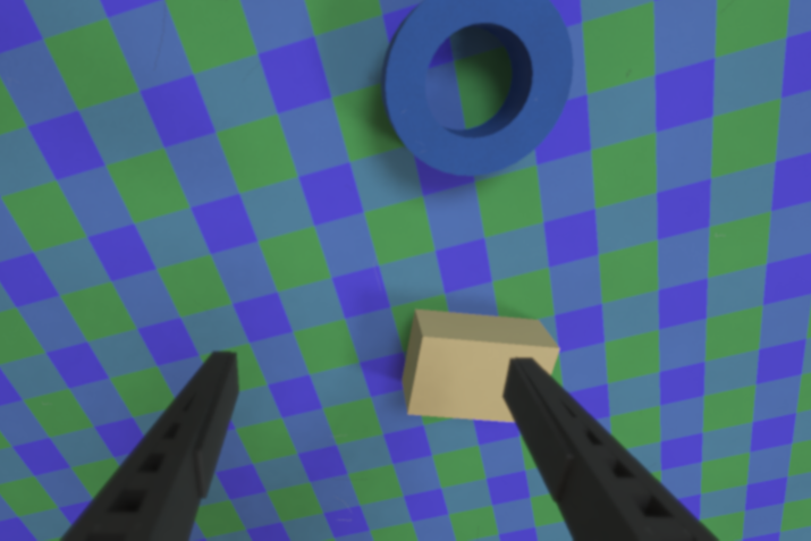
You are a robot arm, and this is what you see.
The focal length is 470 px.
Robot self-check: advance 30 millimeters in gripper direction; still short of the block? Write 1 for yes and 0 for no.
1

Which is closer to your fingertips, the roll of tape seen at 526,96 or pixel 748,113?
roll of tape

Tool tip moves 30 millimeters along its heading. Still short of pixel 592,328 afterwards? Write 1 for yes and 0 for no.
1

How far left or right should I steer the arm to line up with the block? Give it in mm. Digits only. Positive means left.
-40

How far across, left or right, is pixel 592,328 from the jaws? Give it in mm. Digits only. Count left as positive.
-97

